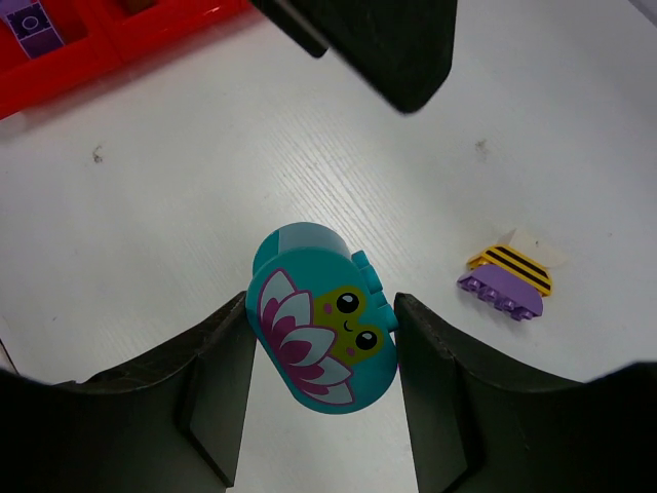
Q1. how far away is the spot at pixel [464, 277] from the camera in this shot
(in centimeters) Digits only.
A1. 33.4

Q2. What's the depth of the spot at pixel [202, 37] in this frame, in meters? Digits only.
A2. 0.399

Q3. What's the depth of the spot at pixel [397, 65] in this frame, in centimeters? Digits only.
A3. 7.1

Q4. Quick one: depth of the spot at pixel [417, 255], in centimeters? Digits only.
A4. 35.2

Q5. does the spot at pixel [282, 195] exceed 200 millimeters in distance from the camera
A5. Yes.

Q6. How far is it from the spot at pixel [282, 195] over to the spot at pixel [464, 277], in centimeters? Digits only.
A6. 17.1

